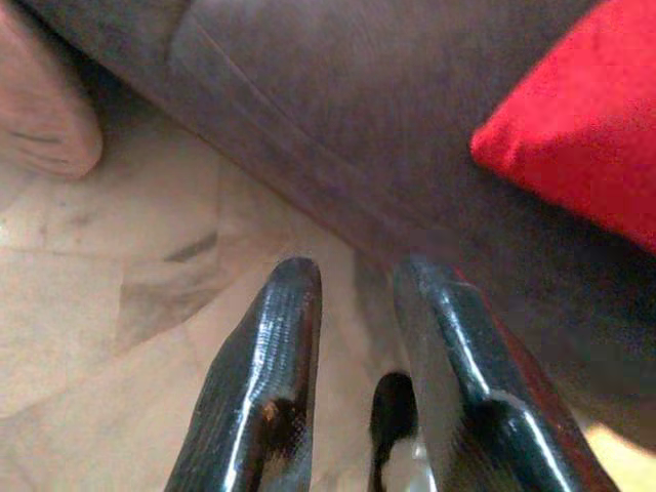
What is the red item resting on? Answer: It is resting on a dark brownish-grey upholstered surface, likely a sofa.
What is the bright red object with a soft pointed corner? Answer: It looks like a cushion.
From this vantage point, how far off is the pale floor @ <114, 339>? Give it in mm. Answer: It's roughly 662 millimeters from the lens.
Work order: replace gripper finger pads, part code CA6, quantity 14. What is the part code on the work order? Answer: The part code is CA6.
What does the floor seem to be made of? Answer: The floor seems to be made of pale wood or a wood-like material.
